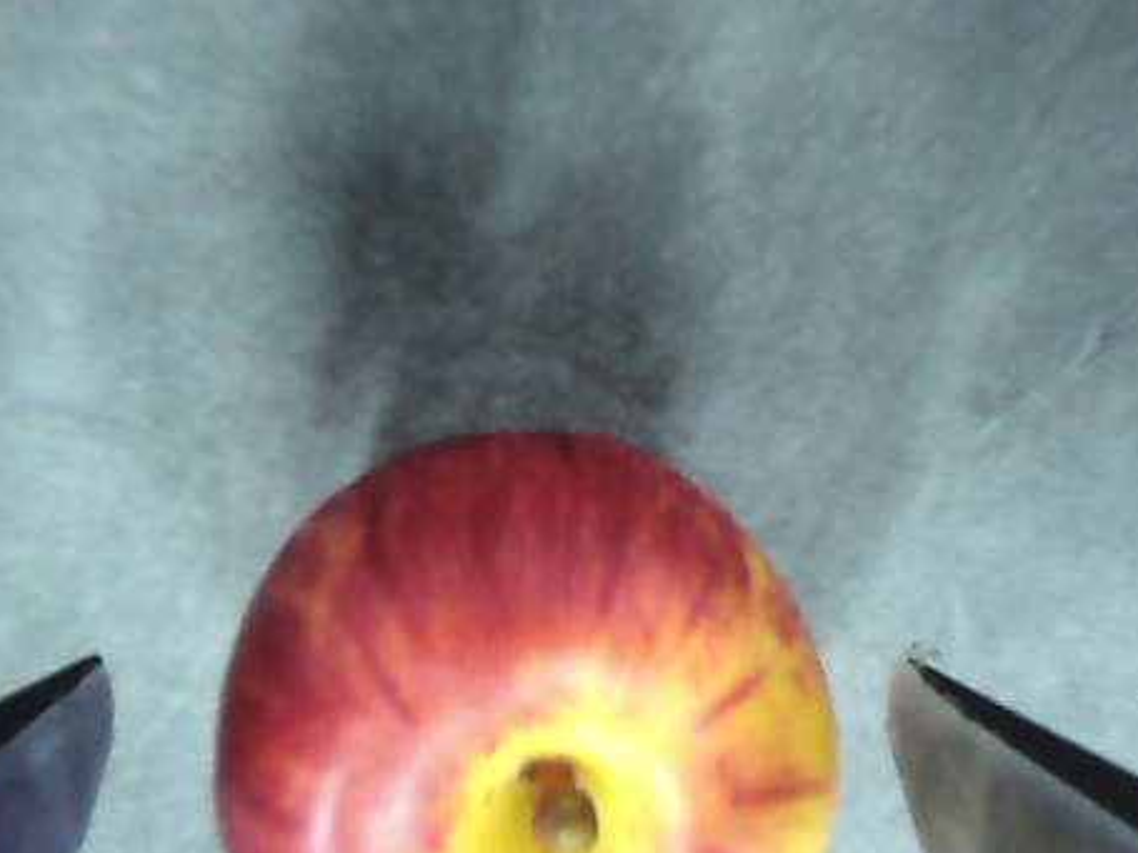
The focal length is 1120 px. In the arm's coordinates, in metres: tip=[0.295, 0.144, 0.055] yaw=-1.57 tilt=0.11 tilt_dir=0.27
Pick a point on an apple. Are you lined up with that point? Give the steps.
Apple: pixel (526, 729)
Spot straight below the gripper: (514, 686)
Offset right in the picture ≈ 0.002 m
Offset up in the picture ≈ 0.004 m
Picture right, in the arm's axes = (cos(yaw), sin(yaw)) = (cos(-1.57), sin(-1.57)) = (0.001, -1.000)
Picture up, in the arm's axes = (-sin(yaw), cos(yaw)) = (1.000, 0.001)
Move = offset right · picture right + offset up · picture up = 0.002 · (0.001, -1.000) + 0.004 · (1.000, 0.001) = (0.004, -0.002) m
Target = tip + move = (0.295, 0.144) + (0.004, -0.002) = (0.299, 0.142) m
Length of the move = √(0.004² + (-0.002)²) = 0.004 m
Lined up (within 0.02 m)? 0.004 < 0.02, so yes
